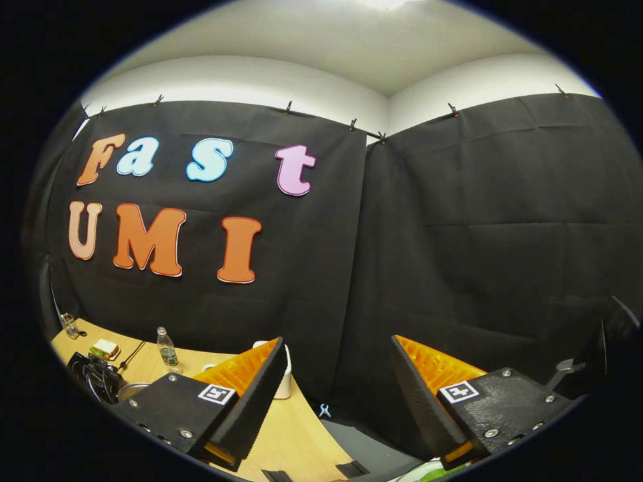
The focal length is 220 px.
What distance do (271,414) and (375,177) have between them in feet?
3.667

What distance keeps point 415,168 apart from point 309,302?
758 millimetres

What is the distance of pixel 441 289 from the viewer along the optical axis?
585 mm

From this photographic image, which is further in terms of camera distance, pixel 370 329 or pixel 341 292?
pixel 341 292

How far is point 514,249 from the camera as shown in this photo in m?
0.408

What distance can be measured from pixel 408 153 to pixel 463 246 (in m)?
0.515

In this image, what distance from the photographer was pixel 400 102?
149.9cm

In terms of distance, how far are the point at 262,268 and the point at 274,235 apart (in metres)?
0.152

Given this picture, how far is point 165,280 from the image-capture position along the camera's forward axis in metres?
0.673

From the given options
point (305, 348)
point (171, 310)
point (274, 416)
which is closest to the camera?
point (274, 416)

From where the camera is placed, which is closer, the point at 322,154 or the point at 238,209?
the point at 238,209

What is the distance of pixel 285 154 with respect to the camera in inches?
32.98

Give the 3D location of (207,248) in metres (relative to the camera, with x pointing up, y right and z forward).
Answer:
(-0.023, -0.424, 0.748)

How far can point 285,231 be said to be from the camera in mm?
873

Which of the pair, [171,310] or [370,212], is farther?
[370,212]

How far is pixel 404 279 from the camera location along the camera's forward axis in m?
0.724

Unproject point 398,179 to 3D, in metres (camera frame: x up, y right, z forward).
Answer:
(0.296, 0.317, 0.849)

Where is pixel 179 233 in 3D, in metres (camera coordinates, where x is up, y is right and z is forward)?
(0.044, -0.523, 0.694)

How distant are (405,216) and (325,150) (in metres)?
0.488

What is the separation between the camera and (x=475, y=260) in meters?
0.509

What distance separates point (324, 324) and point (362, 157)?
888 mm

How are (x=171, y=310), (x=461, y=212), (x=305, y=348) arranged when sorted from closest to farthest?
(x=461, y=212) → (x=171, y=310) → (x=305, y=348)

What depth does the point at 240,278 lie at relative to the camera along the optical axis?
2.629ft
